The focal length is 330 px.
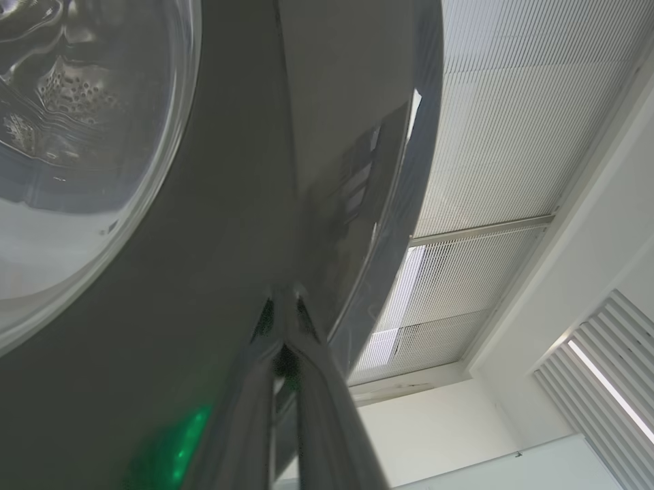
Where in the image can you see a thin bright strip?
[633,416]

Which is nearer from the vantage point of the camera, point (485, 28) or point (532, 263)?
point (485, 28)

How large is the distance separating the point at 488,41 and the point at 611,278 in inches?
57.09

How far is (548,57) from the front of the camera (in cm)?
154.3

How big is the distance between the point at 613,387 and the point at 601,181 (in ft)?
3.839

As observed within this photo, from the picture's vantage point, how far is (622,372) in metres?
1.949

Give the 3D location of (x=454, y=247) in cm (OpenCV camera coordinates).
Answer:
(77.5, 1.9, 214.4)

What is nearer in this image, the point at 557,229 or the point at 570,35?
the point at 570,35

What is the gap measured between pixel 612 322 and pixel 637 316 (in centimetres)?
13.6

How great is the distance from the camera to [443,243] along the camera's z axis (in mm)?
2093

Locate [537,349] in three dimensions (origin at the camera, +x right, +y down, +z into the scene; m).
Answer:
(1.452, 0.727, 2.421)

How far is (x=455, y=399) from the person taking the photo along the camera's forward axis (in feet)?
9.261

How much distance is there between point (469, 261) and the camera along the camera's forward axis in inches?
89.08

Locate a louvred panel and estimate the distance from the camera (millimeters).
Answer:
[651,353], 1816 millimeters

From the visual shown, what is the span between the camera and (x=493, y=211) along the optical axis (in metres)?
2.037

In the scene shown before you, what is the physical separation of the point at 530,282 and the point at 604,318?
1.519ft

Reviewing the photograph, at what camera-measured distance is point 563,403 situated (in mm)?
2274

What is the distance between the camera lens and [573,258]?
213.1cm
